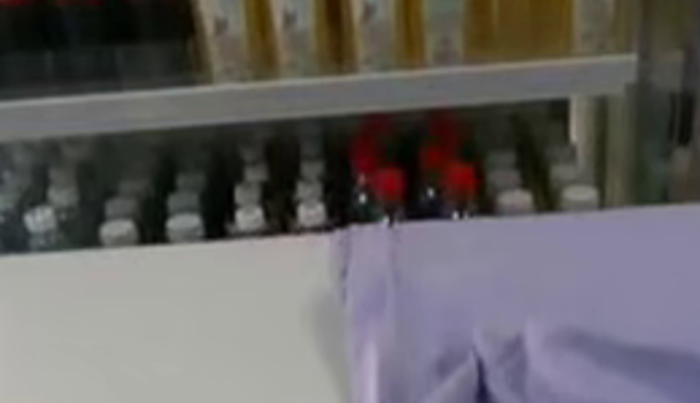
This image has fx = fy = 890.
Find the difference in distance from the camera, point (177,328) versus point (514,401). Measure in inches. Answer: 2.2
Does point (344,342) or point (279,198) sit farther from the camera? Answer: point (279,198)
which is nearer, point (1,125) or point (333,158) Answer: point (1,125)
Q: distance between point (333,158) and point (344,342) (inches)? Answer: 31.6
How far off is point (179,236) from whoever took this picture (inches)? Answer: 38.2
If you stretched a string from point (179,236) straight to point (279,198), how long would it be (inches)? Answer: 5.2
